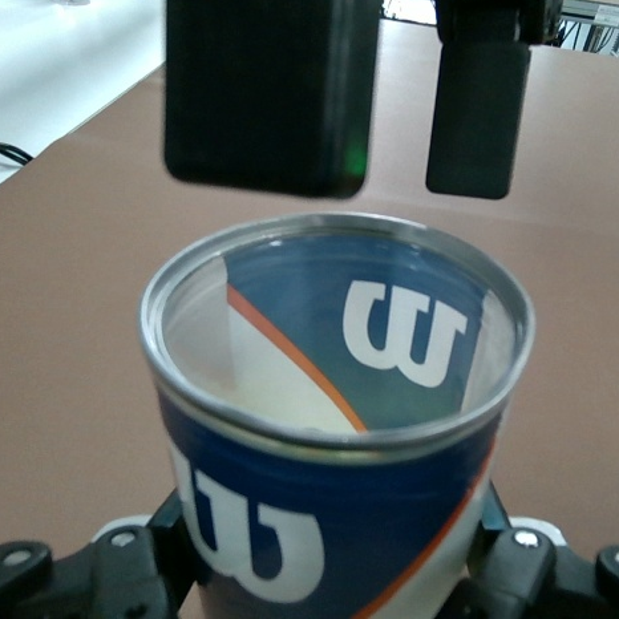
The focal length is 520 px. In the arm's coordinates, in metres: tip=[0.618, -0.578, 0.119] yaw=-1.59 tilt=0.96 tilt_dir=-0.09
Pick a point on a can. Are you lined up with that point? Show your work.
Can: at (342, 420)
Spot straight below the gripper: (338, 500)
Offset right in the image ≈ 0.000 m
Offset up in the image ≈ 0.016 m
Image right, in the arm's axes = (cos(yaw), sin(yaw)) = (cos(-1.59), sin(-1.59)) = (-0.019, -1.000)
Image up, in the arm's axes = (-sin(yaw), cos(yaw)) = (1.000, -0.019)
Move = offset right × image right + offset up × image up = 0.000 × (-0.019, -1.000) + 0.016 × (1.000, -0.019) = (0.016, 0.000) m
Goal = tip + move = (0.618, -0.578) + (0.016, 0.000) = (0.634, -0.578) m
Distance to move = √(0.016² + 0.000²) = 0.016 m
Lined up (within 0.02 m)? 0.016 < 0.02, so yes
